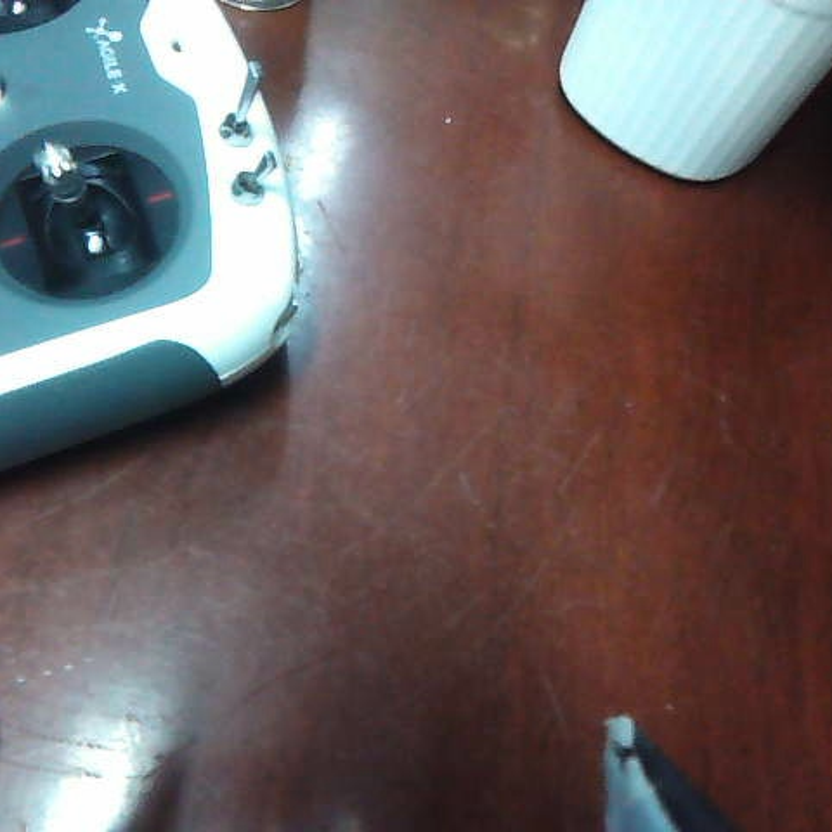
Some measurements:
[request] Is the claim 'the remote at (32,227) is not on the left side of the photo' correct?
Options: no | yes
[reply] no
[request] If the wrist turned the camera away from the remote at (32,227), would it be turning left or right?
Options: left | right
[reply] right
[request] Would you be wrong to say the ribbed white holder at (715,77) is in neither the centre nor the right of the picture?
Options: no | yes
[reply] yes
